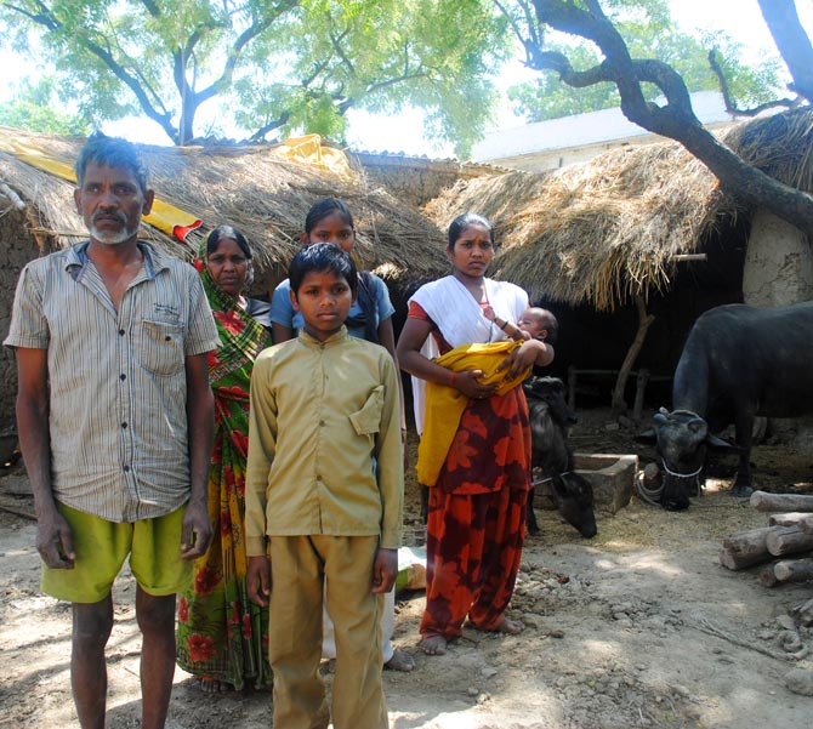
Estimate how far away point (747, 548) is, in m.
3.935
